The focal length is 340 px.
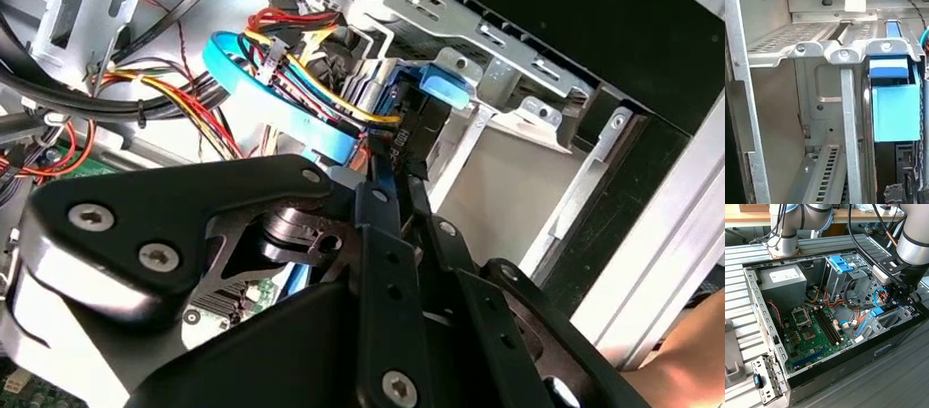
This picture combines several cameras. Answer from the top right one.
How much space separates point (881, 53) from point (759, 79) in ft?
0.35

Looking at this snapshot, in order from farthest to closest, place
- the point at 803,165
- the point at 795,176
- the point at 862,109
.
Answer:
1. the point at 803,165
2. the point at 795,176
3. the point at 862,109

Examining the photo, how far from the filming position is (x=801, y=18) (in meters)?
0.29

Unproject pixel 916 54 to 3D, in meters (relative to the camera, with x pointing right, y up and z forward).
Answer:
(0.040, 0.021, 0.146)

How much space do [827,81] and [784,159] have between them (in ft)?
0.30

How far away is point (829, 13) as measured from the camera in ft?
0.95

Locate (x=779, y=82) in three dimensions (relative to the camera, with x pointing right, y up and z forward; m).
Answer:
(-0.036, 0.015, 0.266)

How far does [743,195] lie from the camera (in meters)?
0.16

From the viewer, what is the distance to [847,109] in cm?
15.8

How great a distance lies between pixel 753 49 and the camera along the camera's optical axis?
0.596ft

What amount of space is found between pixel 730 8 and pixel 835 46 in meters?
0.04

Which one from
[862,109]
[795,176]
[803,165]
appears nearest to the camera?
[862,109]

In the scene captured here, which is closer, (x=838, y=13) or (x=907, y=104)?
(x=907, y=104)

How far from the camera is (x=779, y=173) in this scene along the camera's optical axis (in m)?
0.24

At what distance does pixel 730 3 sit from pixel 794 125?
0.17m

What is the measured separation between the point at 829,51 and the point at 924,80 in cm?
4.7

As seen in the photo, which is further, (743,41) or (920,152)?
(920,152)

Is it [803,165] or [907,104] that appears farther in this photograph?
[803,165]

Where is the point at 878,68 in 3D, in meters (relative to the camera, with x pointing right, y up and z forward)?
(0.022, 0.014, 0.141)

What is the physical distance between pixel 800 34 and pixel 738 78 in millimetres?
86

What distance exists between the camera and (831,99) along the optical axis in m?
0.32

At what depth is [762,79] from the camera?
0.758 feet

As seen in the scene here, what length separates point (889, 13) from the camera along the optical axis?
28.0 cm
